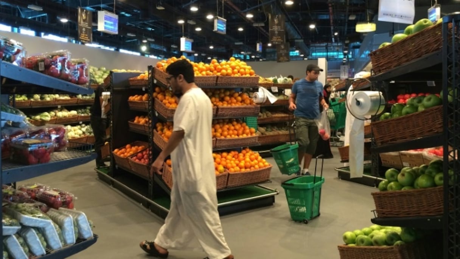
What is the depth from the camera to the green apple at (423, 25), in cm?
230.9
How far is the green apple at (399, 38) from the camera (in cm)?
245.9
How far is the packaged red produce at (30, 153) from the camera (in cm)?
220.5
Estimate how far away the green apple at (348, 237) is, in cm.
288.9
